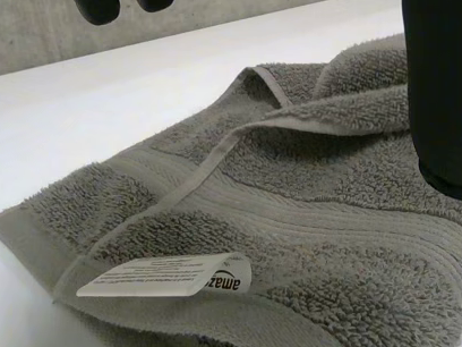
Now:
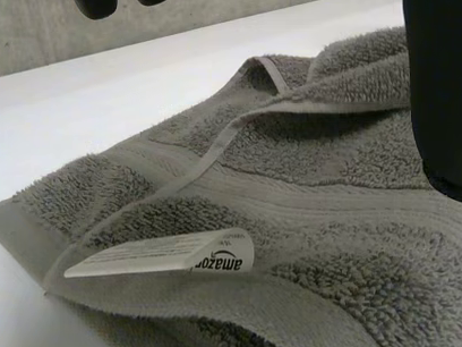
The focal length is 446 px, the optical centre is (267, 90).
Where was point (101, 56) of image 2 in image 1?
[104, 55]
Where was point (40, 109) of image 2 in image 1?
[44, 109]
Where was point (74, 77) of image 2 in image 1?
[77, 77]
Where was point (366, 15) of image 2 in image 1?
[366, 19]
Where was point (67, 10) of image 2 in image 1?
[71, 10]
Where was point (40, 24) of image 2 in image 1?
[44, 23]
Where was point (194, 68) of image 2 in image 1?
[195, 70]
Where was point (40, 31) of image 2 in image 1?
[44, 30]
